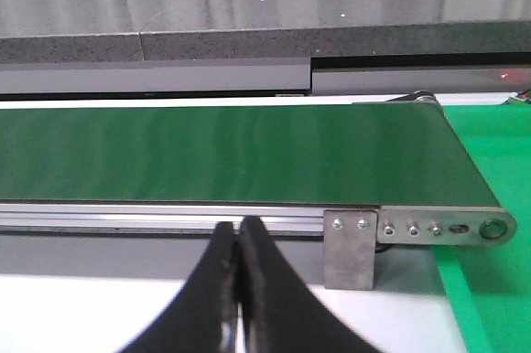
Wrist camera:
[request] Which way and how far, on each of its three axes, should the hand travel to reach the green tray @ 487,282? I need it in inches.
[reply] 6.7 right, then 5.5 down, then 6.4 forward
